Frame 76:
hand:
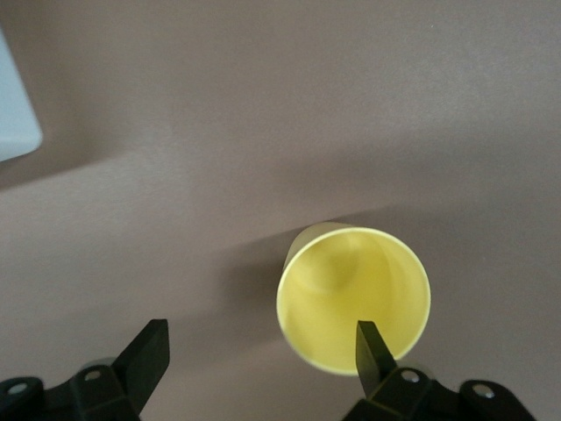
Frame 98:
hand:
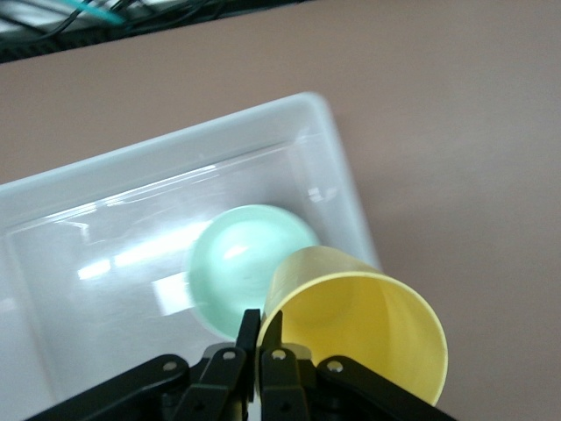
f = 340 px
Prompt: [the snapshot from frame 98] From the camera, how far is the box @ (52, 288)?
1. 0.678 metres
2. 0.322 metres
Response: 2

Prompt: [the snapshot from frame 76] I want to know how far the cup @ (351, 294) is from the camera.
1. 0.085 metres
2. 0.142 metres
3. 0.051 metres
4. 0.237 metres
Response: 4

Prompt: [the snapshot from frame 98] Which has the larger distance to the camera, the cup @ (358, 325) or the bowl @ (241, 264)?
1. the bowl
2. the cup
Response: 1

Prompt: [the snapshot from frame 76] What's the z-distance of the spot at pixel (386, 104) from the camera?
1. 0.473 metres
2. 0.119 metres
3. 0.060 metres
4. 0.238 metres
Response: 4

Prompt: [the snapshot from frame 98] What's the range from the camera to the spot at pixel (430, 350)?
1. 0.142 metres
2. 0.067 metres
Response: 1

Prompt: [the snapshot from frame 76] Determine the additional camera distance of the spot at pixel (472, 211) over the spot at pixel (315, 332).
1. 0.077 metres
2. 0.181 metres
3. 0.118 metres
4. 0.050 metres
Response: 4

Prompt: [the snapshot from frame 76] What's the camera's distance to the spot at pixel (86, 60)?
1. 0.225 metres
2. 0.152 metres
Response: 1

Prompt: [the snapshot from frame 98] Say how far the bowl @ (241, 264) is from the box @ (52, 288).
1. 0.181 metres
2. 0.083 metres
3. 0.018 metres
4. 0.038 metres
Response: 1

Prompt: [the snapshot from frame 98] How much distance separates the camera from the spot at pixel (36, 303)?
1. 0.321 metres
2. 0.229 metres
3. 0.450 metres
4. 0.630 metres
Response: 1

